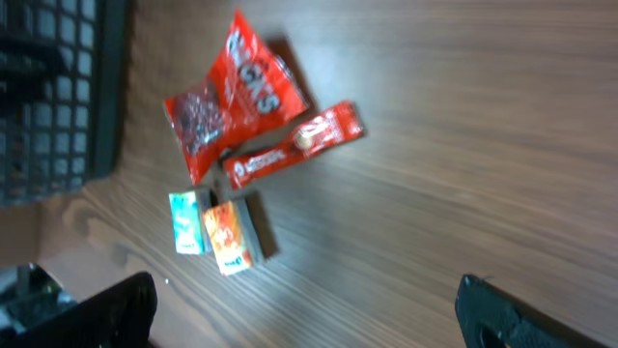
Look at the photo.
How far is the red bag at (x=245, y=101) displaced sideways from the gripper fingers?

59 mm to the left

What's the along-axis gap between the gripper tips and the red bag at (x=245, y=101)?

227 mm

Up or down relative to the camera picture to get the arm pointing at the red bag at (x=245, y=101)?

up

